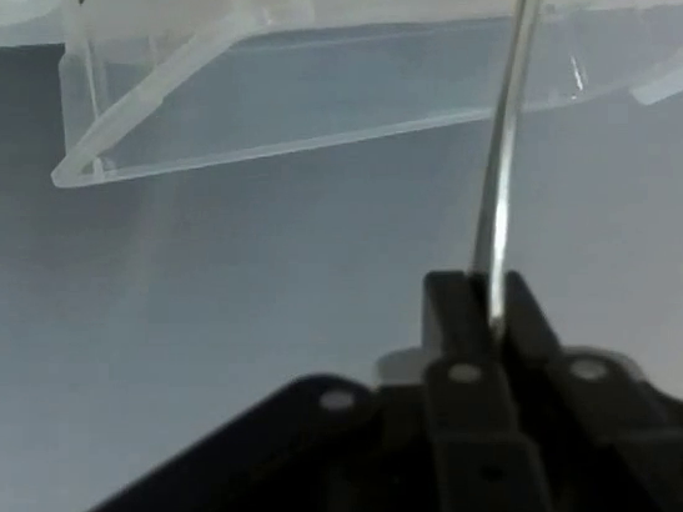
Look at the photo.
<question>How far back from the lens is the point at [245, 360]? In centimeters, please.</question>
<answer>56</answer>
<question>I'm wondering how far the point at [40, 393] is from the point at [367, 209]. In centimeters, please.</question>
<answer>24</answer>
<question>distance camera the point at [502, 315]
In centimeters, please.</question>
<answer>15</answer>
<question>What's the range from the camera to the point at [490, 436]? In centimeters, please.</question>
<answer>11</answer>
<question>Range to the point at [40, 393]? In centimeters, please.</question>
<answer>51</answer>
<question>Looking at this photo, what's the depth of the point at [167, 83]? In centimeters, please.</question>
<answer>27</answer>
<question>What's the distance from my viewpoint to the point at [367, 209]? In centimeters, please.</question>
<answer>62</answer>
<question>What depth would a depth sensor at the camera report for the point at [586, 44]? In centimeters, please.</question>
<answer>55</answer>
